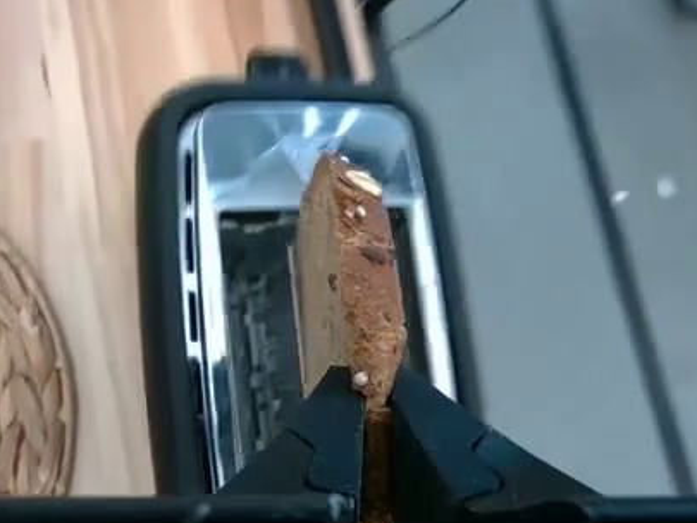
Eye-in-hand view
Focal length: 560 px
**Are the camera and the toast slice near x=348, y=281 separated by more than 2.1 in? Yes or no?**
yes

**Are the camera and the point at x=604, y=109 separated by more than 30 in? Yes or no?**
yes

**Are the camera and the point at x=596, y=270 separated by more than 130 in? Yes or no?**
no

